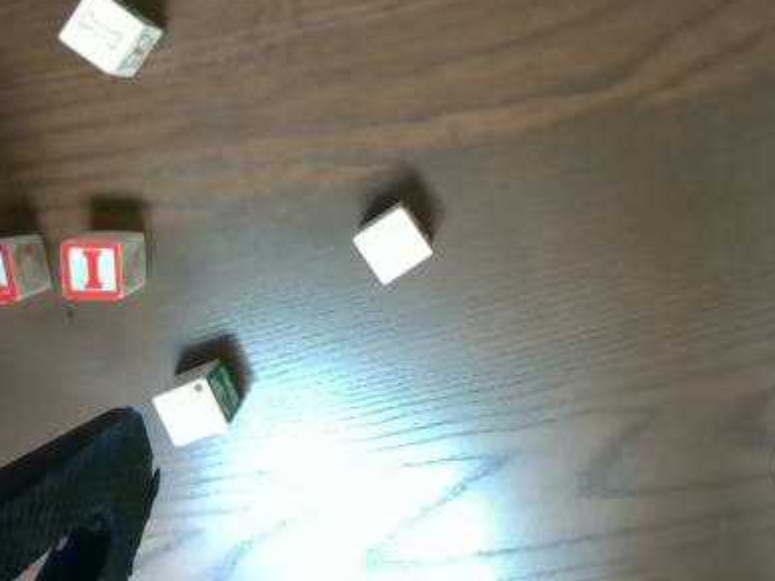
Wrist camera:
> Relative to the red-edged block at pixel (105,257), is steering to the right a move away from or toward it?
away from
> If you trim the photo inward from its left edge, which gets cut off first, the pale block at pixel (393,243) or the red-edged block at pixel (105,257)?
the red-edged block
